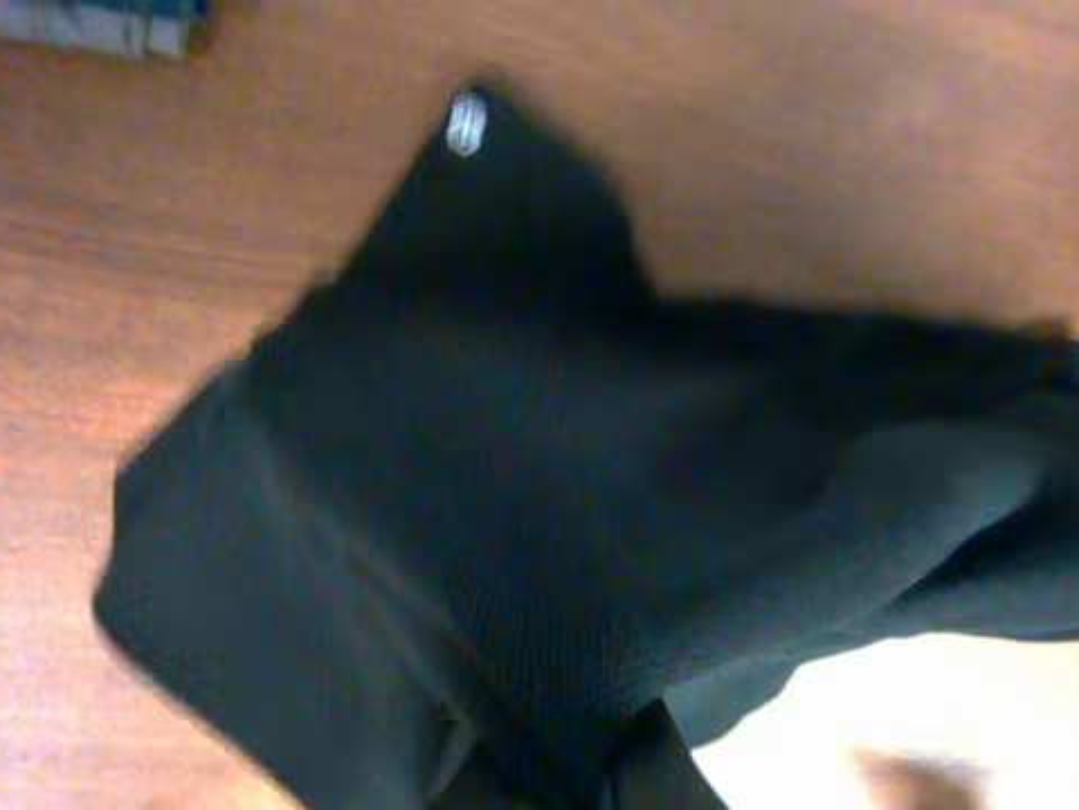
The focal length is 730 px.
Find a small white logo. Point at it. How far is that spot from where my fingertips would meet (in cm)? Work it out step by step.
Where the fingertips would meet: pixel (579, 665), depth ≈ 9.5 cm
Small white logo: pixel (466, 111), depth ≈ 43.9 cm
Ahead = object depth − fingertip depth = 43.9 − 9.5 = 34.4 cm
Right of the fingertips ≈ -7.2 cm
Down from the fingertips ≈ -21.2 cm
Total distance = √(ahead² + right² + down²) = √(34.4² + (-7.2)² + (-21.2)²) = 41.0 cm
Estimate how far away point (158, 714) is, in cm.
37.4
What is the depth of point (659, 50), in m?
0.479
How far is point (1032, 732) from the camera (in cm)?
53.4
